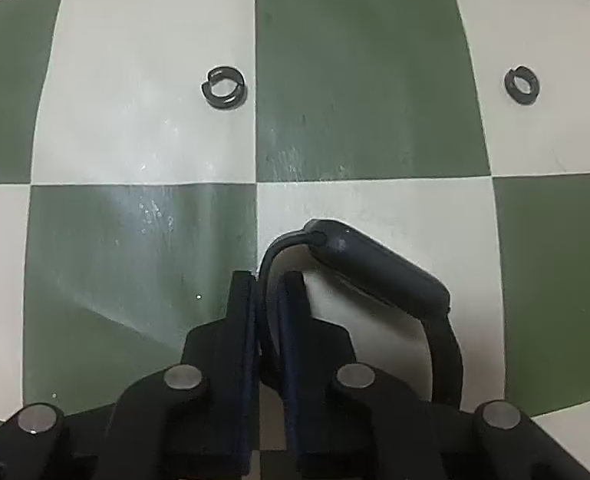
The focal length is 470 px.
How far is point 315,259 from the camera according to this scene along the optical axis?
13.8 cm

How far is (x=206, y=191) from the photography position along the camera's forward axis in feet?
0.459

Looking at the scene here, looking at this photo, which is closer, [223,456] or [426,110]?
[223,456]

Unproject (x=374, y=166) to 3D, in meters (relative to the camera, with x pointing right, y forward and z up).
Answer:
(0.025, 0.143, 0.022)

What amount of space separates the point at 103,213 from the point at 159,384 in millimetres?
78

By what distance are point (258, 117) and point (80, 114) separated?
0.198 feet

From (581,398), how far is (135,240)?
158mm

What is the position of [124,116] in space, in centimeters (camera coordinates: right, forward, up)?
(-5.5, 14.2, 3.9)

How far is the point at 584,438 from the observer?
0.440ft

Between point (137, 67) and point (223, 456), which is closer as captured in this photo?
point (223, 456)

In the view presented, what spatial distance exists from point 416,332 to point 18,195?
13.4 centimetres

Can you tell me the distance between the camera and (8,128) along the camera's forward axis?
5.47 inches

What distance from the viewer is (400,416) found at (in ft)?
0.233

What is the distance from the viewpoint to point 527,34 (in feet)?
0.501

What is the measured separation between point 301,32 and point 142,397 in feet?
0.412

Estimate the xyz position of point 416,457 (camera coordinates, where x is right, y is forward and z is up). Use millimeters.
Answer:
(18, 62, -32)

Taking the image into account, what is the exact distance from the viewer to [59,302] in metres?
0.133

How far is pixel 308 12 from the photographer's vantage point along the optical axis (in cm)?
14.9

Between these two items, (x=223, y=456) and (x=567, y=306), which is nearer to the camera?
(x=223, y=456)

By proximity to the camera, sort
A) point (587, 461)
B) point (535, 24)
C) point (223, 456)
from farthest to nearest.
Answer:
point (535, 24) → point (587, 461) → point (223, 456)

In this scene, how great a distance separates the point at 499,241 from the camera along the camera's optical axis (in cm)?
14.2

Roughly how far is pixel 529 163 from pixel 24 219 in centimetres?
17.0

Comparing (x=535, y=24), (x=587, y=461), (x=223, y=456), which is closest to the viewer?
(x=223, y=456)
